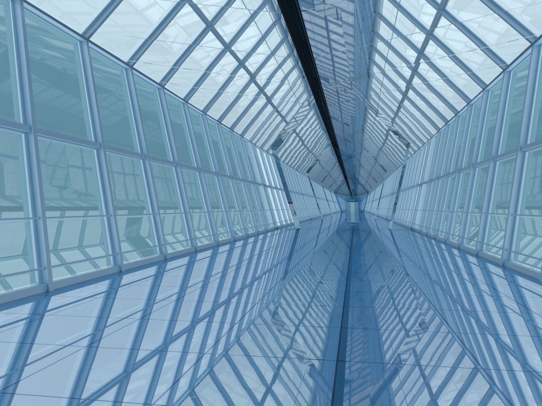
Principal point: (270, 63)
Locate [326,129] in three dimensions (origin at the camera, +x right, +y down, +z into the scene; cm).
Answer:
(193, 229, 1549)

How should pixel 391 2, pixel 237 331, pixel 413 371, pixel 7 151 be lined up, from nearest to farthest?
1. pixel 413 371
2. pixel 237 331
3. pixel 391 2
4. pixel 7 151

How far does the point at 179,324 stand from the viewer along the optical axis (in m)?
4.32

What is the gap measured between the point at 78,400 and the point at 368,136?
16.4m

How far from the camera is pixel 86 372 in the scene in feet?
10.1

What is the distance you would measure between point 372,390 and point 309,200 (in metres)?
40.6

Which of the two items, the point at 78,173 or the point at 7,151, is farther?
the point at 7,151

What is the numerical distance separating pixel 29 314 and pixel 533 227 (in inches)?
965

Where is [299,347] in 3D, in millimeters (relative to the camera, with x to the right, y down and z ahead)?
(229, 2292, 3618)

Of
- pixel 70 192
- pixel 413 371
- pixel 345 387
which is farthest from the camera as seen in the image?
pixel 70 192

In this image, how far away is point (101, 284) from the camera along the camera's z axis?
21.6 ft

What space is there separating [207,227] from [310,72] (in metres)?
22.2

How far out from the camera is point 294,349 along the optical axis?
3551mm

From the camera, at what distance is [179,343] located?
371cm

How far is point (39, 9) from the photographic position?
8.03 meters

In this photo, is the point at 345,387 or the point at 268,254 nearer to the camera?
the point at 345,387

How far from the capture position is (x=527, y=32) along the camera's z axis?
8890 millimetres

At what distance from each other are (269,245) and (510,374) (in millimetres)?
10850

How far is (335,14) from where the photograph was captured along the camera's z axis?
20.5ft

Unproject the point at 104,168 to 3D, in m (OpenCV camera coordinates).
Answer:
(-3.19, 2.01, 8.56)

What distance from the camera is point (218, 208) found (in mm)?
29149

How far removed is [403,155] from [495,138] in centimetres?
1910

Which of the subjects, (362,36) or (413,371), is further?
(362,36)
